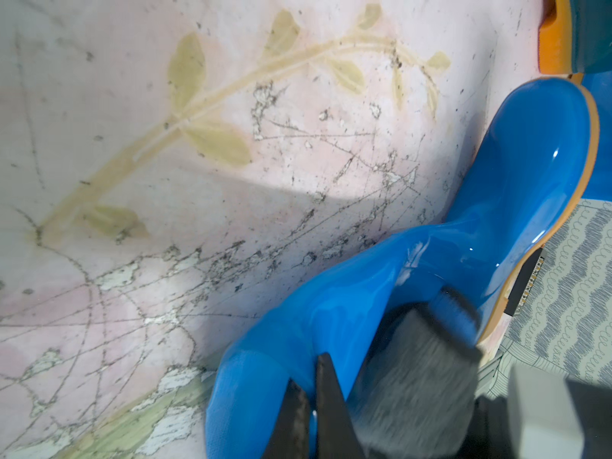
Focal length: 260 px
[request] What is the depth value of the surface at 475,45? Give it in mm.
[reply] Roughly 194 millimetres.
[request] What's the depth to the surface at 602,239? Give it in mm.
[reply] Roughly 551 millimetres.
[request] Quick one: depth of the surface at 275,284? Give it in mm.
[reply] Roughly 152 millimetres.
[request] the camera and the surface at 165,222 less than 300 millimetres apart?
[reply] Yes.
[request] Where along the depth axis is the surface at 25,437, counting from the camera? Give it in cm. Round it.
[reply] Roughly 10 centimetres.
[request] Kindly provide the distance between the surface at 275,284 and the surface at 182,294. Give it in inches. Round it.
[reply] Roughly 2 inches.
